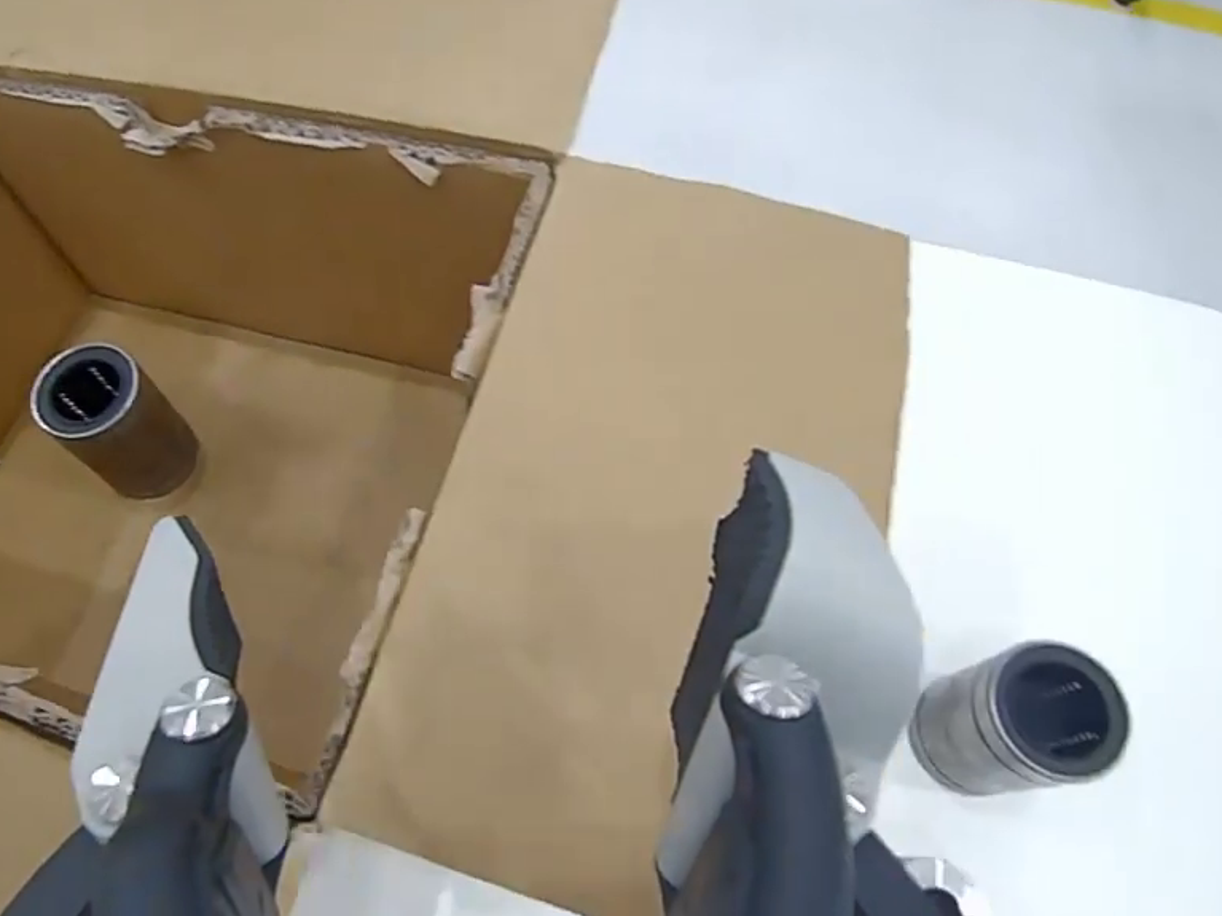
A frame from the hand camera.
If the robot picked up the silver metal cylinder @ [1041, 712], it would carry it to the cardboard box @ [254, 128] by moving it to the left in the frame.
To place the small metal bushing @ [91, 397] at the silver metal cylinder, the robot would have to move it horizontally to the right in the image.
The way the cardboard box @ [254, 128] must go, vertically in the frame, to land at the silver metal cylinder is down.
